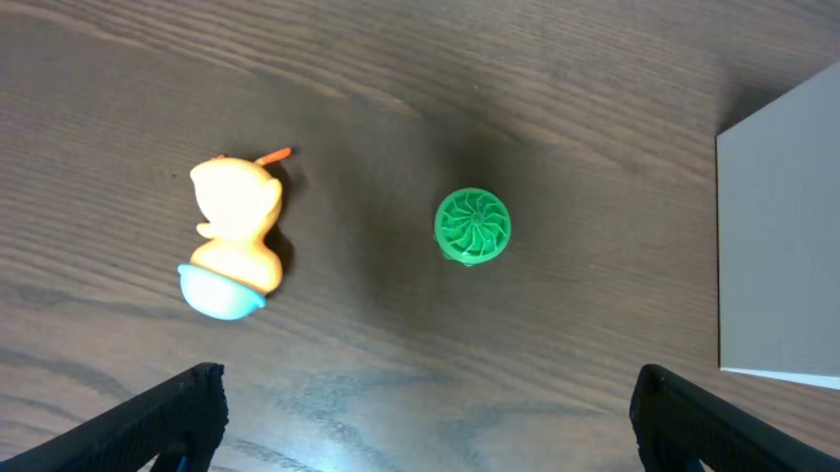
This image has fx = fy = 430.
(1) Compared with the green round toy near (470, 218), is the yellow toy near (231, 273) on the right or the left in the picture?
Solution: left
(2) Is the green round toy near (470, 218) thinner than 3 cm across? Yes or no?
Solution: no
